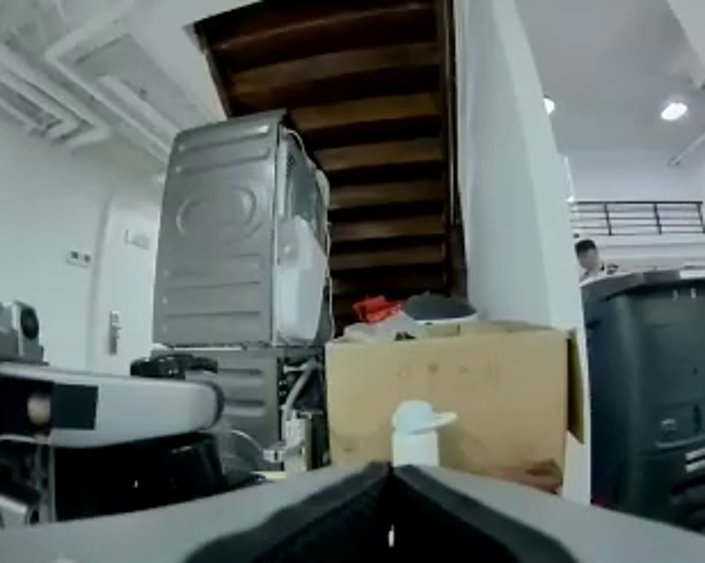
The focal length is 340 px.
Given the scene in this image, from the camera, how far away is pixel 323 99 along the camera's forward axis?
191.5 cm

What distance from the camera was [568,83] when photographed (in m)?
3.970

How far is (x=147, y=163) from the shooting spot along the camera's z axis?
112.34 inches

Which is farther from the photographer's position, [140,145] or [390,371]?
[140,145]

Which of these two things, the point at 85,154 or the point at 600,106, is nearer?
the point at 85,154

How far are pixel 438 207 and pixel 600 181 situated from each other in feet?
16.757

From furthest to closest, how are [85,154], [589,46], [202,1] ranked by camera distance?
[589,46]
[85,154]
[202,1]

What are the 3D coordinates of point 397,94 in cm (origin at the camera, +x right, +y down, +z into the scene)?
(24.1, -107.9, 185.2)

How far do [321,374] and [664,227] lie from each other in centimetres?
703.1

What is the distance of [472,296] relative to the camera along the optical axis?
2403 mm

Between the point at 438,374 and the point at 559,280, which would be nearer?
the point at 438,374

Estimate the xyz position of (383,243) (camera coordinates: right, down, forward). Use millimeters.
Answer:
(238, -295, 2663)

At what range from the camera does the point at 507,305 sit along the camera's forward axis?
1369 mm

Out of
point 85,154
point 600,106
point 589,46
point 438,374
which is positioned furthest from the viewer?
point 600,106

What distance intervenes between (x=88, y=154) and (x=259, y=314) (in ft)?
7.874

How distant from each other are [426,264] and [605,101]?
4477mm

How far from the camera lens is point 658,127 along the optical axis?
14.611ft

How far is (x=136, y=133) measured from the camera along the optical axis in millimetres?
2218

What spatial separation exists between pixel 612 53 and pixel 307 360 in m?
5.163

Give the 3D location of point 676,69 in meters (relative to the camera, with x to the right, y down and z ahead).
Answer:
(4.407, -3.038, 3.181)

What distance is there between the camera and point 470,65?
1.716 metres

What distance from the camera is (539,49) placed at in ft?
11.446

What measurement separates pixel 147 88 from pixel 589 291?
8.541 ft
